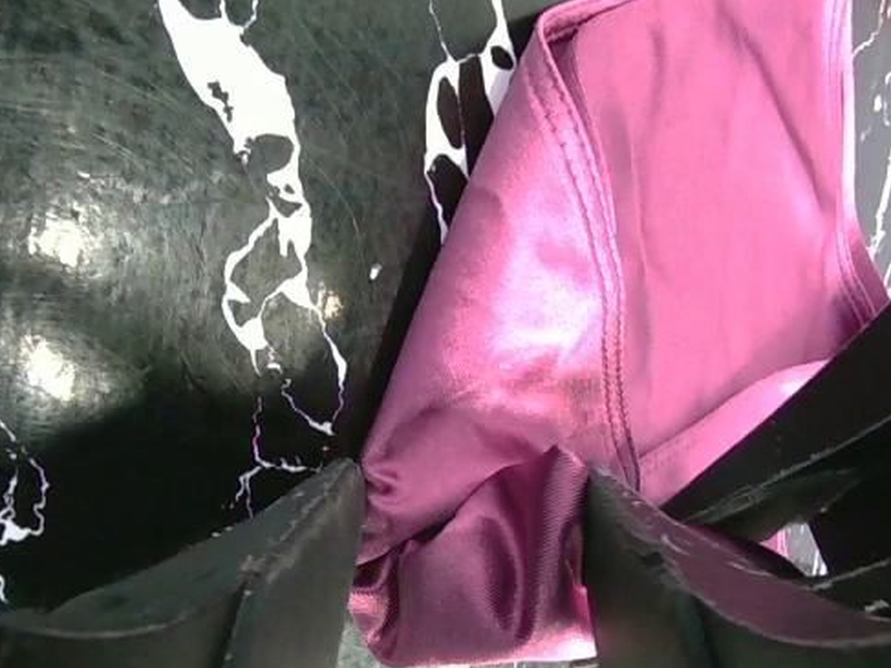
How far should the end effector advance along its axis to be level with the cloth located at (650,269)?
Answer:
about 8.3 centimetres
